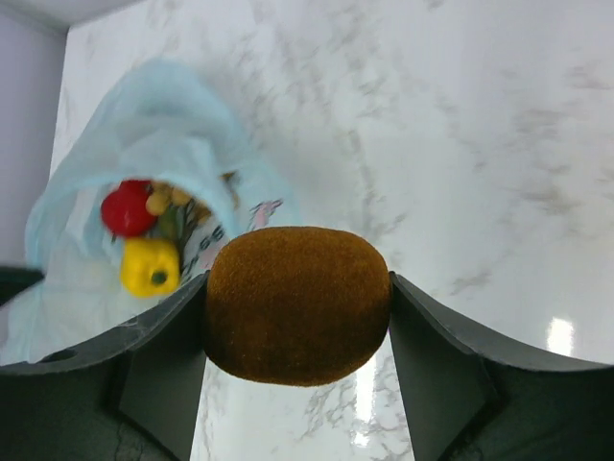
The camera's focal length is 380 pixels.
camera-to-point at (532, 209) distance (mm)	315
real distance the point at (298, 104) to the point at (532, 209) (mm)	276
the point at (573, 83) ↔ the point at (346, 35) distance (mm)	232
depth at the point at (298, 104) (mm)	448
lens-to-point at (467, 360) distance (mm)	73
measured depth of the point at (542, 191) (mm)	313
